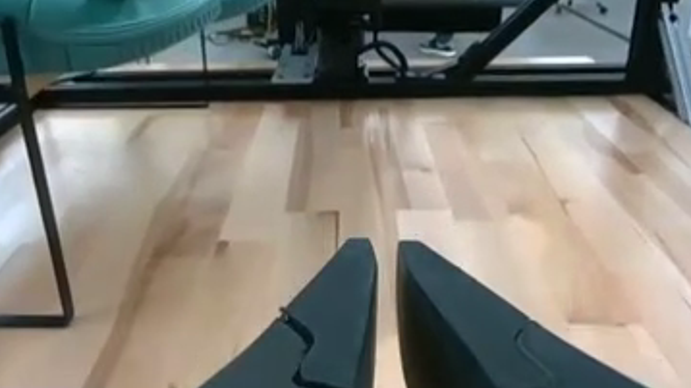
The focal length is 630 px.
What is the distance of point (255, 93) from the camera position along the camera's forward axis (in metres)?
0.85

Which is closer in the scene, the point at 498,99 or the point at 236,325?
the point at 236,325

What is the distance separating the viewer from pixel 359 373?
0.07 metres

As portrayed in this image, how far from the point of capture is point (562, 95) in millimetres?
862

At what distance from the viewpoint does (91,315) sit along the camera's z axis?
454mm

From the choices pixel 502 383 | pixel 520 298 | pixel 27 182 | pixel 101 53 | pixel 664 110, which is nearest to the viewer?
pixel 502 383

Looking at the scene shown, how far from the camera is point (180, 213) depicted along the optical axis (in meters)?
0.59

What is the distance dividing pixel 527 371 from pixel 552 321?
41.3cm

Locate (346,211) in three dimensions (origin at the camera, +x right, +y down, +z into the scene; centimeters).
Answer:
(0.1, 1.5, 58.7)

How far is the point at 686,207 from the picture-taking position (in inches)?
23.25

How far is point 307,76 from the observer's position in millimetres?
856

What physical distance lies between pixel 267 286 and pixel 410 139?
1.008 ft

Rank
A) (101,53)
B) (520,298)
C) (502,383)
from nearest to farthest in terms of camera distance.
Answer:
(502,383) → (101,53) → (520,298)

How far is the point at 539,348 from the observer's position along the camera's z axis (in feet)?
0.23

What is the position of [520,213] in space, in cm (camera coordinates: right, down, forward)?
(16.0, 1.7, 58.2)

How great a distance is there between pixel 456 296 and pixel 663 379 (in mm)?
376

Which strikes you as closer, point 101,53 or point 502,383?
point 502,383

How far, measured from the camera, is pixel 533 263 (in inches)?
20.21

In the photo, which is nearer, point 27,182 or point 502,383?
point 502,383

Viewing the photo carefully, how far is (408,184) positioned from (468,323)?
0.56m

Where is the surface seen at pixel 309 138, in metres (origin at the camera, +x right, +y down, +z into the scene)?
(-0.042, -0.067, 0.737)

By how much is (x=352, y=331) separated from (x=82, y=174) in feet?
2.13

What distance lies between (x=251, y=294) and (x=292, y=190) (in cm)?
17.0
